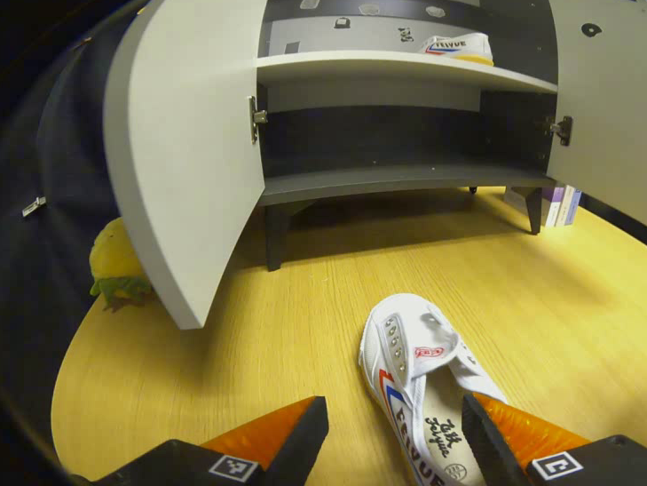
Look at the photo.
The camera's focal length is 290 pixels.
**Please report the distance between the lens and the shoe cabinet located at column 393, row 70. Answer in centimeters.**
around 34.4 centimeters

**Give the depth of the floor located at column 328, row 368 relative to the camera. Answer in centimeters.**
around 23.9 centimeters

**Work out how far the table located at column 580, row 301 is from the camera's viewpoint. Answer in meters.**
around 0.244 meters

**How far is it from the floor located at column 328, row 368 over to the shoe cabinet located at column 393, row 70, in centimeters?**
around 44.7 centimeters

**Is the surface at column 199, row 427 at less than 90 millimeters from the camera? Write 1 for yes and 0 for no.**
0

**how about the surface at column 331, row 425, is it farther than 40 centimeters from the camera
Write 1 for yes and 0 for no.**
0

